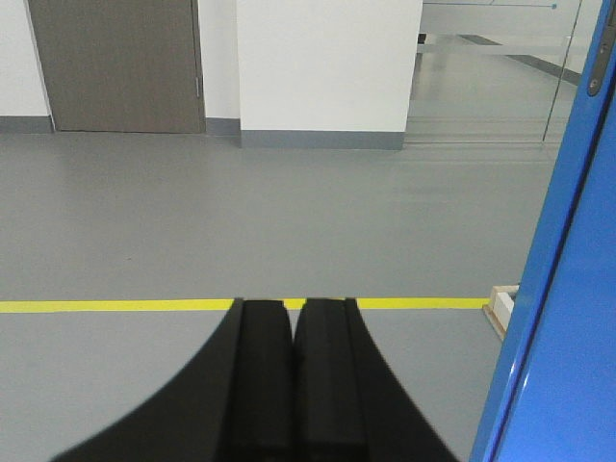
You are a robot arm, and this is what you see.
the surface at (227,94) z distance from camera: 114.0 in
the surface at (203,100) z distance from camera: 114.7 in
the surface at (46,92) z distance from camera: 113.8 in
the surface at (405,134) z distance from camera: 112.9 in
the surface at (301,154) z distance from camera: 106.7 in
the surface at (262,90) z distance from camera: 104.6 in
